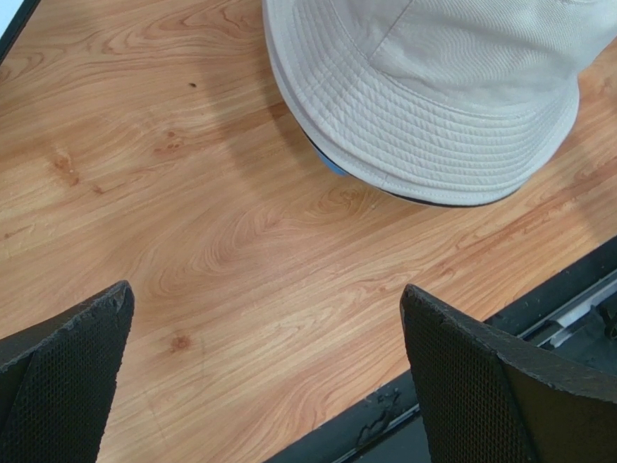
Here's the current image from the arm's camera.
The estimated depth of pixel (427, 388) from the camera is 13 centimetres.
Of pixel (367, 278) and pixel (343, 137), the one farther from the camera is pixel (367, 278).
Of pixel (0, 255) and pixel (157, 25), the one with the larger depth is pixel (157, 25).
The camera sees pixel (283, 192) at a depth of 42 centimetres.
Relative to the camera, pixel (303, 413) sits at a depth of 39 centimetres.
